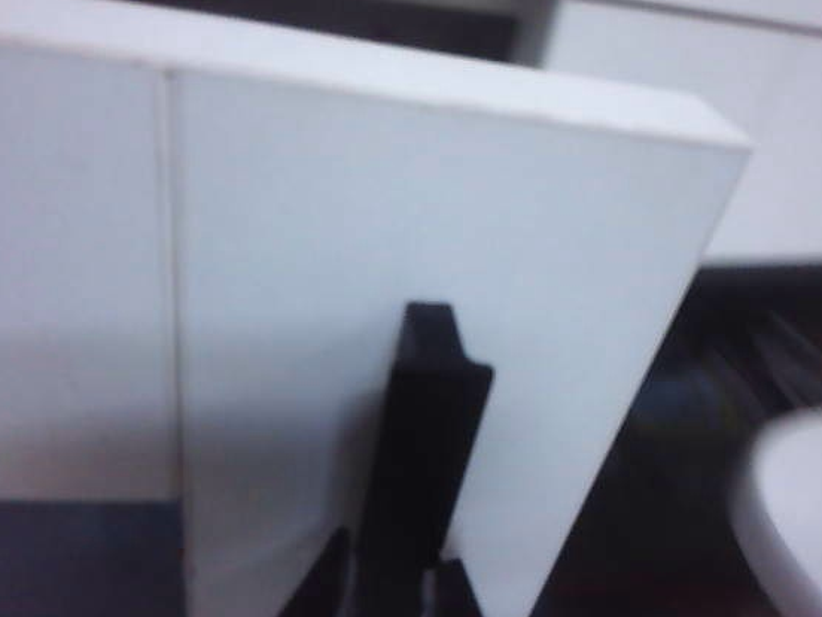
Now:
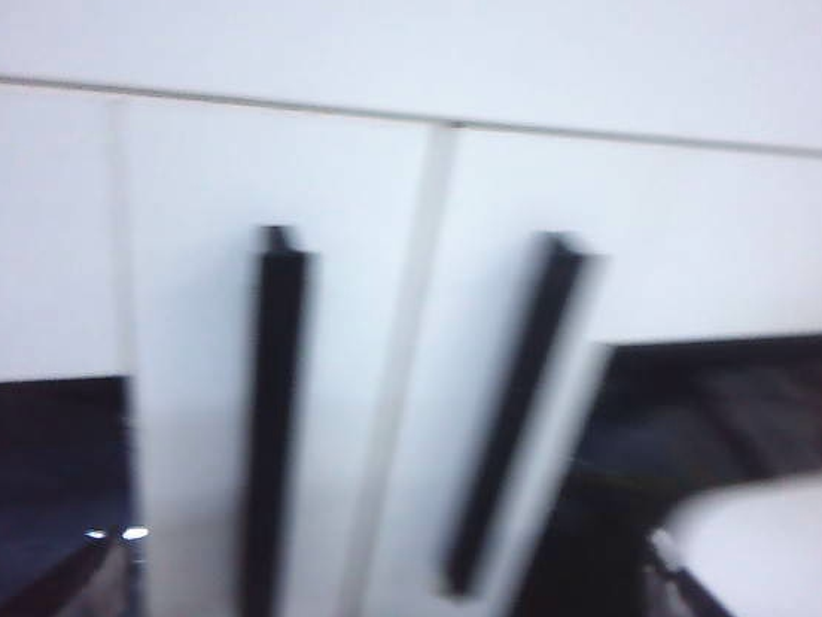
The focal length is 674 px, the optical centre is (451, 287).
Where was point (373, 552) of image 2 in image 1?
hidden
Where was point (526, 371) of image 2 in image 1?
hidden
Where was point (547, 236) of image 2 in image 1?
hidden
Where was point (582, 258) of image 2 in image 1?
hidden
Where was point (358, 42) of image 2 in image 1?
out of view
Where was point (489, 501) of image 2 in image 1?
hidden
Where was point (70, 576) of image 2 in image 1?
on the gripper
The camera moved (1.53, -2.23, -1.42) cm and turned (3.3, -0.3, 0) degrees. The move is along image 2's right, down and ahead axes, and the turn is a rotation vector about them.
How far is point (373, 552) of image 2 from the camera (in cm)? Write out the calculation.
Match in image 1: hidden, so can't triangulate
Depth by eye: about 24.3 cm
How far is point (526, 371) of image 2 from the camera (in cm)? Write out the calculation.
Match in image 1: hidden, so can't triangulate
Depth by eye: about 20.3 cm
